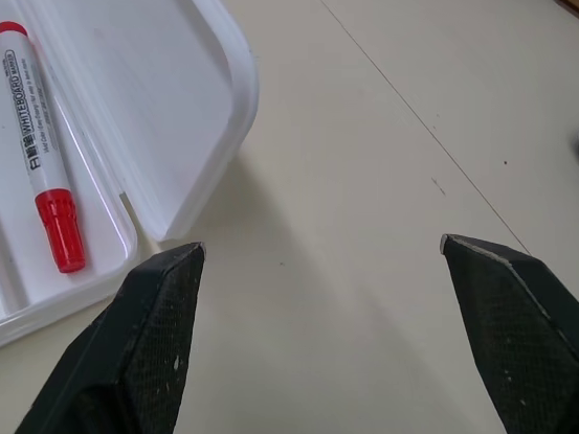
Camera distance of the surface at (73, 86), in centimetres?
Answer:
19
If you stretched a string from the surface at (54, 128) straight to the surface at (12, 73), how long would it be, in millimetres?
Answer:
33
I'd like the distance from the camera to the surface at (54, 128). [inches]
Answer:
7
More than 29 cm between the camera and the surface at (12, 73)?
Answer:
no
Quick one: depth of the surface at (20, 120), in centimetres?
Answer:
17
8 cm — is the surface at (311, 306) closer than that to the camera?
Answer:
no
